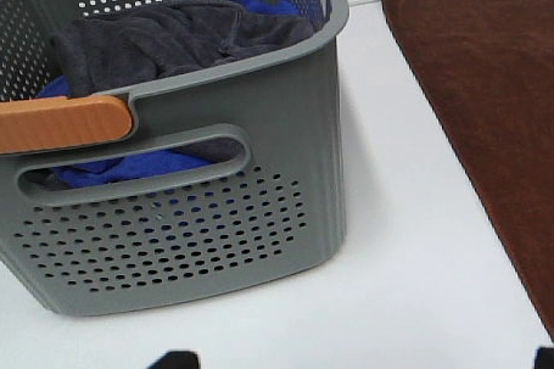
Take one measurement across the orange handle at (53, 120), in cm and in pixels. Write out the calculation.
True span ≈ 2.5 cm
Edges: (51, 98), (56, 149)
Apparent span = √((56 - 51)² + (149 - 98)²) = 51 px
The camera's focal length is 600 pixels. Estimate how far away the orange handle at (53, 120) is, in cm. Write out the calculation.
Depth = focal length × true span / apparent span = 600 × 2.5 / 51 = 29.4 cm
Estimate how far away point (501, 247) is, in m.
0.459
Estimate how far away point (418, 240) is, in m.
0.467
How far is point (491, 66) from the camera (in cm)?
61.4
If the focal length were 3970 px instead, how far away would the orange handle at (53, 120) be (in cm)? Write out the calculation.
Depth = focal length × true span / apparent span = 3970 × 2.5 / 51 = 194.6 cm
